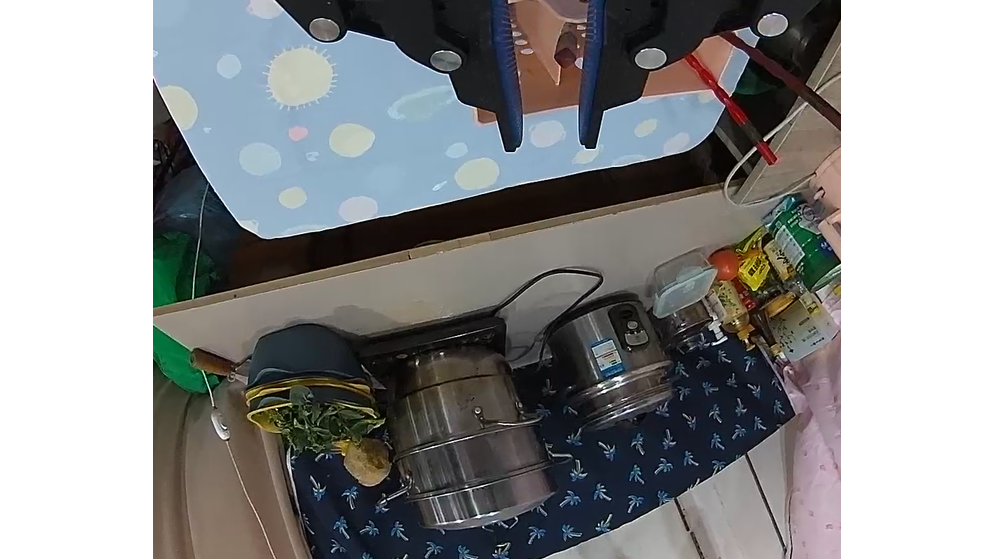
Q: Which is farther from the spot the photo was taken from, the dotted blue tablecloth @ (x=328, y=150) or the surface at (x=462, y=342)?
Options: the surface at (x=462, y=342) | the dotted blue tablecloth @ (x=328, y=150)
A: the surface at (x=462, y=342)
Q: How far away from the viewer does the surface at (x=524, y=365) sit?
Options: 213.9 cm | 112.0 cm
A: 112.0 cm
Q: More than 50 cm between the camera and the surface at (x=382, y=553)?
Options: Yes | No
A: Yes
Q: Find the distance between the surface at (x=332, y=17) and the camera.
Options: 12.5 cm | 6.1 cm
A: 6.1 cm
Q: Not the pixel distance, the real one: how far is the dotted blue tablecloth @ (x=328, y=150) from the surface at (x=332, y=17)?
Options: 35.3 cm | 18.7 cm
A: 35.3 cm
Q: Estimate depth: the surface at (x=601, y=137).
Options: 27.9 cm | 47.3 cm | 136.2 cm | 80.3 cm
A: 47.3 cm
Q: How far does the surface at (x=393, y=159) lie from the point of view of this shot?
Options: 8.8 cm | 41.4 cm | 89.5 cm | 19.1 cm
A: 41.4 cm
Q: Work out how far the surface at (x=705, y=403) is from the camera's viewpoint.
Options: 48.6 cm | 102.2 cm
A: 102.2 cm
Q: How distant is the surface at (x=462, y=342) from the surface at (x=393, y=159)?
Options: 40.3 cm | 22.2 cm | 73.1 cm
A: 40.3 cm
